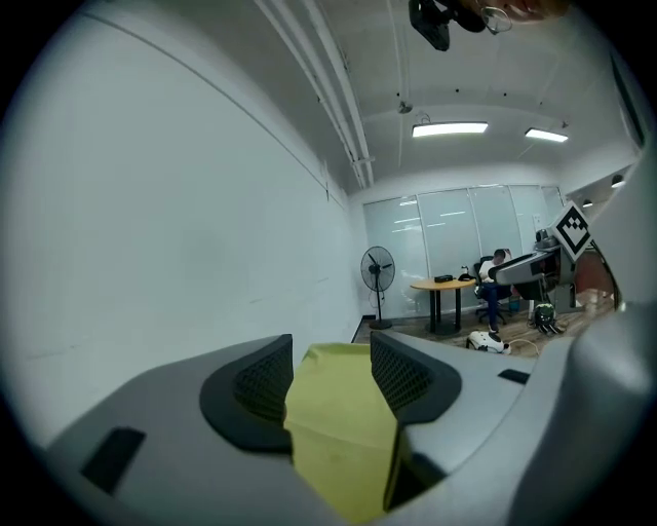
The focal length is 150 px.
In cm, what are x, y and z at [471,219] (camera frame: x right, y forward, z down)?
(263.4, 224.4, -76.4)

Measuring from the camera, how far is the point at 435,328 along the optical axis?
198.3cm

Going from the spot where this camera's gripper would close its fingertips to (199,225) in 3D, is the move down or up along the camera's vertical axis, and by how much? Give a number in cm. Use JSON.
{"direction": "up", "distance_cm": 17.7}

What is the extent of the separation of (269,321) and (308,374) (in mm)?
323

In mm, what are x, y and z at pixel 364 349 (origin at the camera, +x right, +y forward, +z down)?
(161, 654, 418)

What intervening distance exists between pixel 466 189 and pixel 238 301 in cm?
375.2

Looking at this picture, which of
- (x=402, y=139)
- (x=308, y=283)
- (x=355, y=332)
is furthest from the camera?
(x=402, y=139)

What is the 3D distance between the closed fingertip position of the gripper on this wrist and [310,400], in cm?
49.6

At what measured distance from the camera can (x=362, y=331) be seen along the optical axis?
2.39 metres

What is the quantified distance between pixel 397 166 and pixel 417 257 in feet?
5.98

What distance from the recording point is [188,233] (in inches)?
16.05

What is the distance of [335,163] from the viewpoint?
8.082ft

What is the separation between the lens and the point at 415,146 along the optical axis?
2.50 metres

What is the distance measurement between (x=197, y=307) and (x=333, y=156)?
2849mm

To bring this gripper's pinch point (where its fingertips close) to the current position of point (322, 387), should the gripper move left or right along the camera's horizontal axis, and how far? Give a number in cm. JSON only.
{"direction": "left", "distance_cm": 3.5}

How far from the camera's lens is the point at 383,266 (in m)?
2.61

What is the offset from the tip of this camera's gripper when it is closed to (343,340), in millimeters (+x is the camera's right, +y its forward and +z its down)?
(145, 1600, 901)

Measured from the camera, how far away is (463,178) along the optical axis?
223.5 centimetres

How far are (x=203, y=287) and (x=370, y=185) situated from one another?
314.0 centimetres

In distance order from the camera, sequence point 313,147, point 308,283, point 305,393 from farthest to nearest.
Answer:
point 313,147, point 308,283, point 305,393

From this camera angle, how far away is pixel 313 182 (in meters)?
1.47

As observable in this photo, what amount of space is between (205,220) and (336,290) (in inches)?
55.51

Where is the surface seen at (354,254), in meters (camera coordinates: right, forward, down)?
(0.464, 2.938, -0.115)

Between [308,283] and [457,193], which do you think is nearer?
[308,283]

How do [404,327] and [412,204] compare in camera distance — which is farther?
[412,204]

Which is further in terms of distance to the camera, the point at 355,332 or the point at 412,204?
the point at 412,204

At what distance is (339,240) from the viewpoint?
205.1cm
